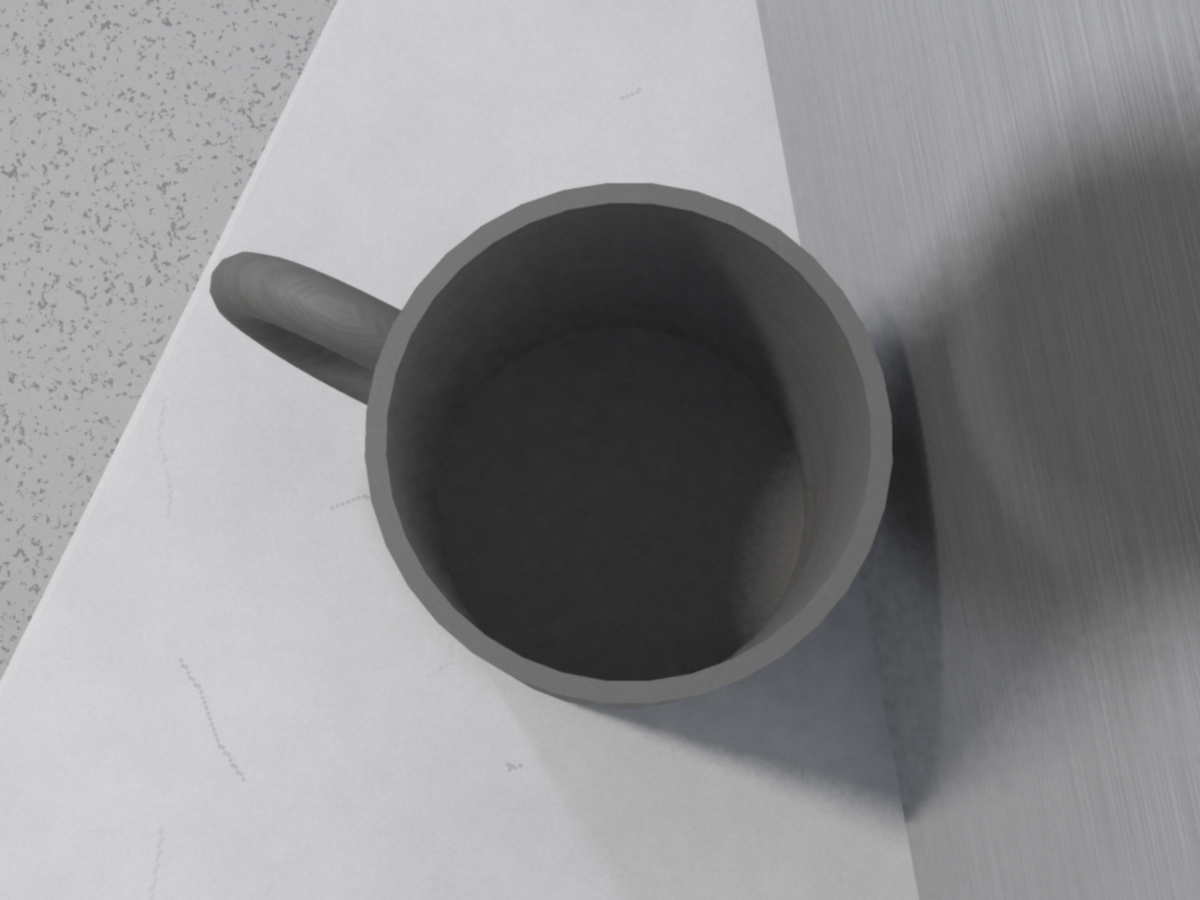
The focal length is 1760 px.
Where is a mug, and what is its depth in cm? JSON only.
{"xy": [605, 435], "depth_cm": 32.8}
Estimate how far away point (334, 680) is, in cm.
32.5
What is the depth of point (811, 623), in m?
0.24
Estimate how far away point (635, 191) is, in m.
0.25
